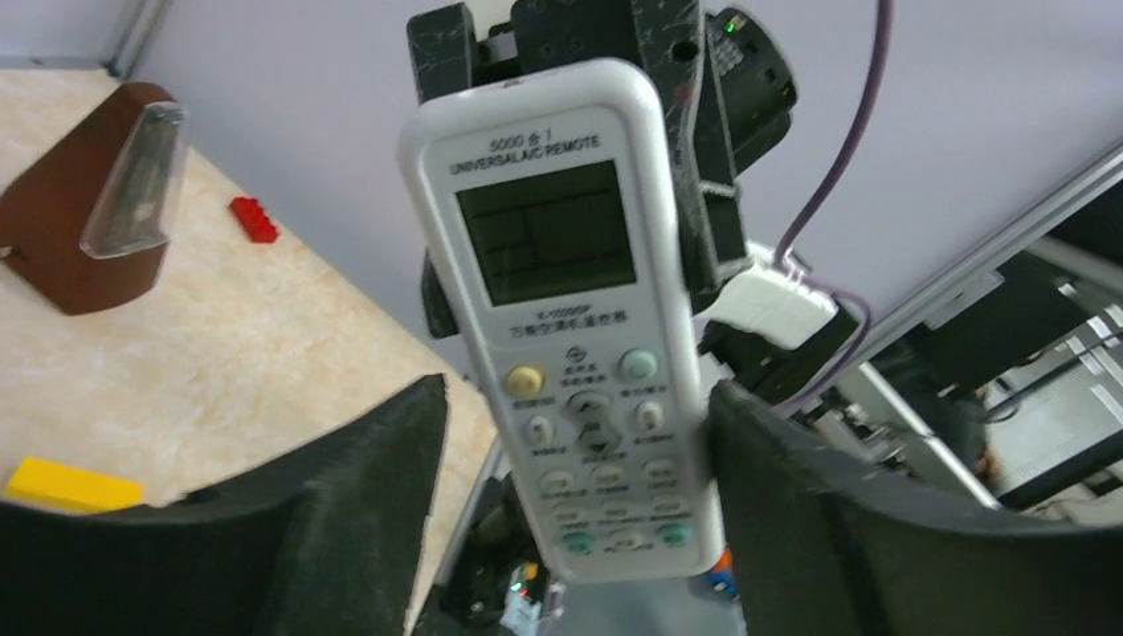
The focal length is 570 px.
### Tell me if the white plastic remote control at (531, 155) would slide into a 7 centimetres opening without touching the sides. (yes/no)
Yes

### Which is nearest the camera out of the yellow block at (48, 484) and the white plastic remote control at (531, 155)? Answer in a sentence.
That's the white plastic remote control.

